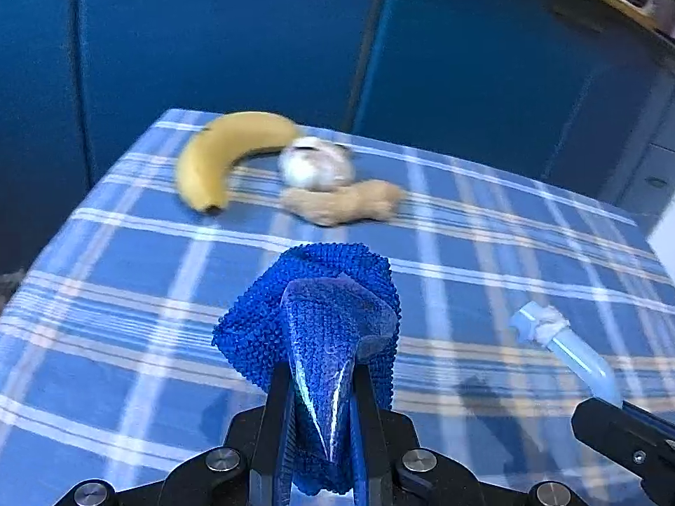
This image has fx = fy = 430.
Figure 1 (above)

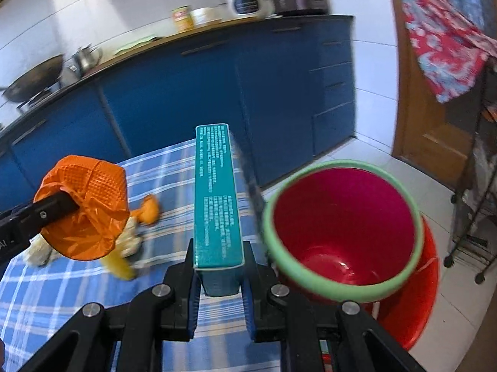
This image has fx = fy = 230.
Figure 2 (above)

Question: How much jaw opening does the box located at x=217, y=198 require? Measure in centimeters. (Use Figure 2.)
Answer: 1.9

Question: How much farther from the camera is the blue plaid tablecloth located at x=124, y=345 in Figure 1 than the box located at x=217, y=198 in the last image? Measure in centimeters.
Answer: 10.3

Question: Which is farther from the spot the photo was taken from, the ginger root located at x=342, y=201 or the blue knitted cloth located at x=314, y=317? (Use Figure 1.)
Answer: ginger root

